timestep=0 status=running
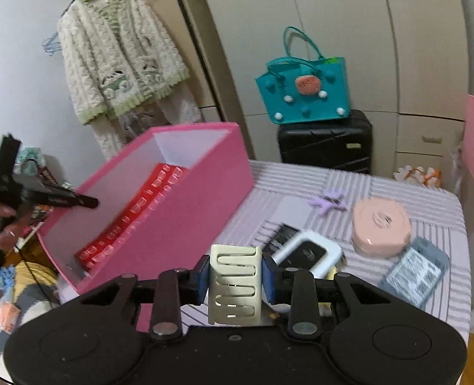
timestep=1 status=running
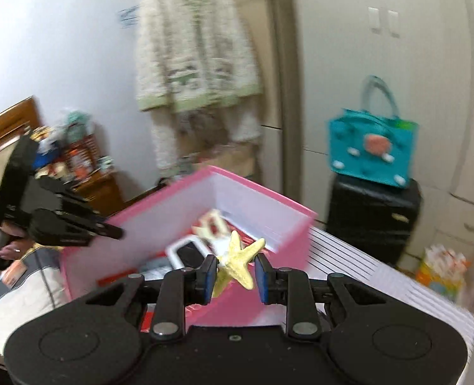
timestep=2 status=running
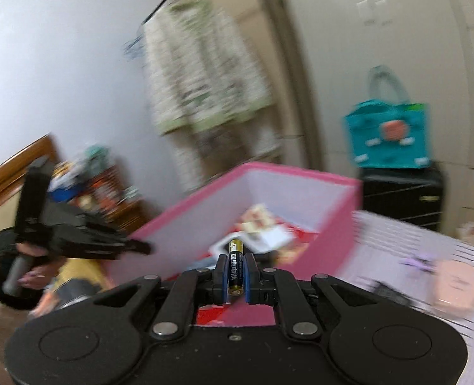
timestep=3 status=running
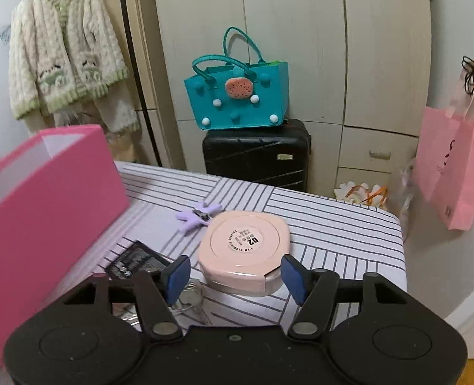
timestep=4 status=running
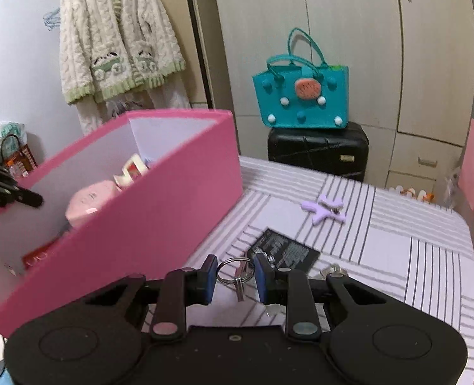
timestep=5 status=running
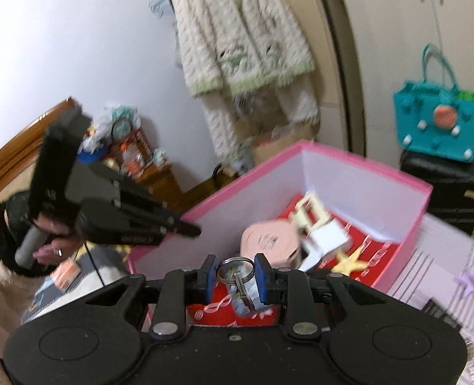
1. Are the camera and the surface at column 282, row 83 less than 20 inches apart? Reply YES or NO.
NO
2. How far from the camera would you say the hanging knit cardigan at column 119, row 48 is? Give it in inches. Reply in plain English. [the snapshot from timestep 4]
Looks like 29.8 inches.
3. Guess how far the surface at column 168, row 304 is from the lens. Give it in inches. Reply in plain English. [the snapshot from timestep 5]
2.6 inches from the camera.
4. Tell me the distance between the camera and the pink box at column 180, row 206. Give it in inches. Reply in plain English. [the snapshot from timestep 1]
Roughly 15.1 inches from the viewpoint.
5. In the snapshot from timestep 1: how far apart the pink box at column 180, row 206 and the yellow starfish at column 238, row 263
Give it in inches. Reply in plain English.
About 10.5 inches.
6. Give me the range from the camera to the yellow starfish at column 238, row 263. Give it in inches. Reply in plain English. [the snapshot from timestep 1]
Looks like 5.3 inches.
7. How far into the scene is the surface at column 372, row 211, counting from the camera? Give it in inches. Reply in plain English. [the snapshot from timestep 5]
That's 11.0 inches.
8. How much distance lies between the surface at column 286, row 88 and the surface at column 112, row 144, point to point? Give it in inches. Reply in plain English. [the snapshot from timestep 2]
Approximately 42.5 inches.
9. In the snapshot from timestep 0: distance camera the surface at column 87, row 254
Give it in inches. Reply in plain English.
12.4 inches.
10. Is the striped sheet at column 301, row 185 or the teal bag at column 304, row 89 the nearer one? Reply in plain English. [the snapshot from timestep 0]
The striped sheet is closest.
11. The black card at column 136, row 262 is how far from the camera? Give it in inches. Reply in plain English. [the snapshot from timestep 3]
Close to 7.9 inches.
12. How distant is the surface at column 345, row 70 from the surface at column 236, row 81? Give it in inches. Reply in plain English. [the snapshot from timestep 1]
approx 19.4 inches
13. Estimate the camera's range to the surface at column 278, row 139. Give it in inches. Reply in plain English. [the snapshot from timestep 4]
The surface at column 278, row 139 sits about 30.6 inches away.
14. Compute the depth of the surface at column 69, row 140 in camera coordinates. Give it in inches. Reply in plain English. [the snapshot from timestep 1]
It's 41.8 inches away.
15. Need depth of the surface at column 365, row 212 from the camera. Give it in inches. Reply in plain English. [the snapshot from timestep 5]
Close to 11.5 inches.
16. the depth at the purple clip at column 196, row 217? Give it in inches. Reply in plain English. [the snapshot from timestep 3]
It's 9.4 inches away.
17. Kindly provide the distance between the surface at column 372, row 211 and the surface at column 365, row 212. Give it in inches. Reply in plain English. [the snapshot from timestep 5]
About 0.5 inches, straight-line.
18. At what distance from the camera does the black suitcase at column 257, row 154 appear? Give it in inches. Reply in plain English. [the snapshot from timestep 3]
29.5 inches, roughly.
